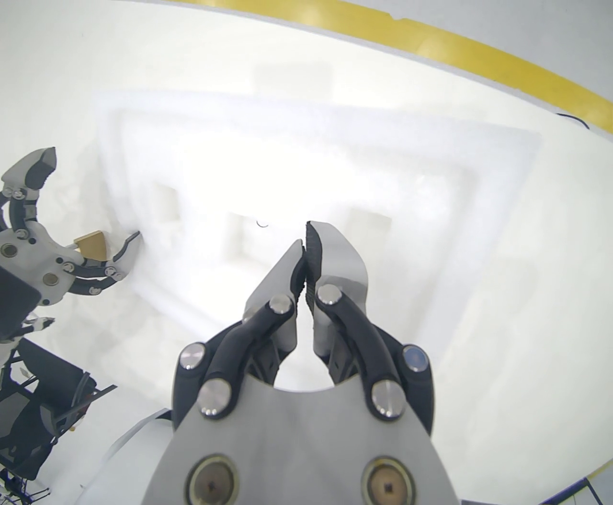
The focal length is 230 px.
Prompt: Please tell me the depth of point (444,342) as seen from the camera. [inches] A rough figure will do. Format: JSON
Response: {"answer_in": 10}

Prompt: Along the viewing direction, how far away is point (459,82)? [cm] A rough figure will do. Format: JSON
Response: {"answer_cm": 17}

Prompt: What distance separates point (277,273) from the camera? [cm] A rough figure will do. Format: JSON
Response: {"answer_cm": 10}

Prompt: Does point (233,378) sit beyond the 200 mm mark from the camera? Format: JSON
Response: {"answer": false}

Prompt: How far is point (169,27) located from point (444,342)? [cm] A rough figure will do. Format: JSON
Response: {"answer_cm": 41}

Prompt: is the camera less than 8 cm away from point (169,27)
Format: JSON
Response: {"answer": false}

